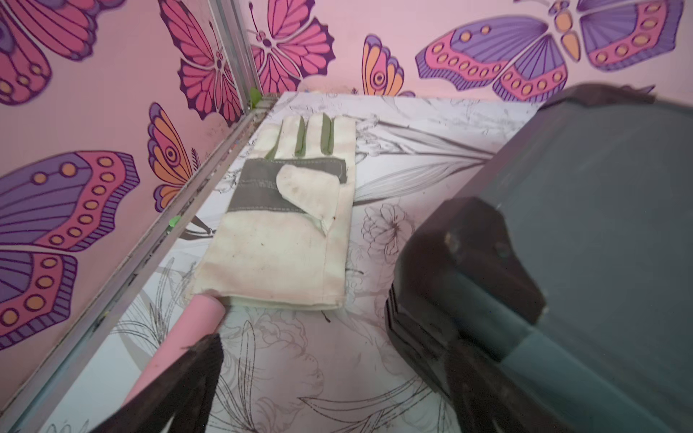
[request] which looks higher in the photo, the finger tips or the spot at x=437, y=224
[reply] The spot at x=437, y=224 is higher in the photo.
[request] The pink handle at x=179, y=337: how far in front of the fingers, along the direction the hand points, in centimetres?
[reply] About 4.6 cm.
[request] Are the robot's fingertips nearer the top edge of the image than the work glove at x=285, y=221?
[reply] No.
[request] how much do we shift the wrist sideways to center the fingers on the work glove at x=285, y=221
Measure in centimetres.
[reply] About 4.7 cm to the left, I think.
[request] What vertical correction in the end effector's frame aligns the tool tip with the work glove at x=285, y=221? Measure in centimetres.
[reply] The up/down move of the end effector in its own frame that lines it up with the work glove at x=285, y=221 is 2.1 cm down.
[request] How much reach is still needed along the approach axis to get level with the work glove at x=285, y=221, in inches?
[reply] About 5.4 in.
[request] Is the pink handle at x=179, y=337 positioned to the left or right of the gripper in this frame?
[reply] Hmm, left.
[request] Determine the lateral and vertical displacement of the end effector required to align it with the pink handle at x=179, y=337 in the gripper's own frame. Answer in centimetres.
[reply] Go 10.3 cm to the left and 5.4 cm down.
